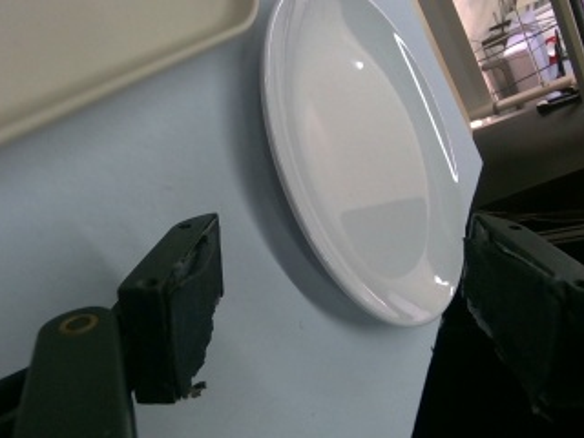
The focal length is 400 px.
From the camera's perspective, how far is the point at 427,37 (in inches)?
14.48

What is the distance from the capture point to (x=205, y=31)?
16.5 cm

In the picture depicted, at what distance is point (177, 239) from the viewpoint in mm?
86

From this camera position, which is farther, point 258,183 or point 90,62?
point 258,183

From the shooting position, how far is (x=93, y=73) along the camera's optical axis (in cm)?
12.9

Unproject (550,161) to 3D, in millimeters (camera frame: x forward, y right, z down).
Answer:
(1287, 868, -193)

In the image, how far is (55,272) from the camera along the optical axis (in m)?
0.11

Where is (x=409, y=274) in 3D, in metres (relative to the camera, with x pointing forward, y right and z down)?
(0.234, 0.070, 0.033)

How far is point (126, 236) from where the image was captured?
0.13m

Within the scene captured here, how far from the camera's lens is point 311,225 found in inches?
6.59

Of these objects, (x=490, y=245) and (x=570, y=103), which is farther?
(x=570, y=103)

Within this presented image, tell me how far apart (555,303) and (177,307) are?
2.60 inches

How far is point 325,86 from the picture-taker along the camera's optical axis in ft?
0.71

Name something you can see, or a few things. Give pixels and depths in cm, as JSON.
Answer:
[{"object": "plate", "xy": [362, 172], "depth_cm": 22.6}]

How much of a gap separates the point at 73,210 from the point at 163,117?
0.154ft

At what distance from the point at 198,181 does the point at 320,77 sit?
103 mm

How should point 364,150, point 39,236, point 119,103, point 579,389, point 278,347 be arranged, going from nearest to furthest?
point 579,389 → point 39,236 → point 119,103 → point 278,347 → point 364,150

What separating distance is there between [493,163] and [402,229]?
149.6cm
